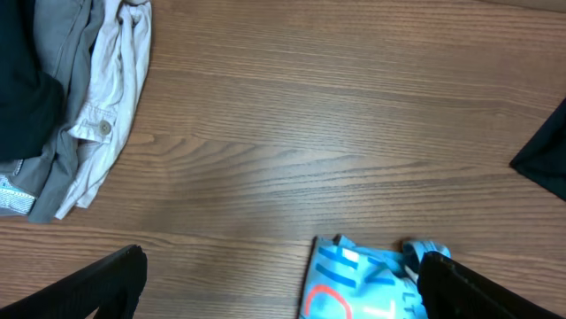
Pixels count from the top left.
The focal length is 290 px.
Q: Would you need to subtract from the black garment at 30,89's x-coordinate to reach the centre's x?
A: No.
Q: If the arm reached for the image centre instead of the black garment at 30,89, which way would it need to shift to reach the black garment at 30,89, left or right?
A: Left.
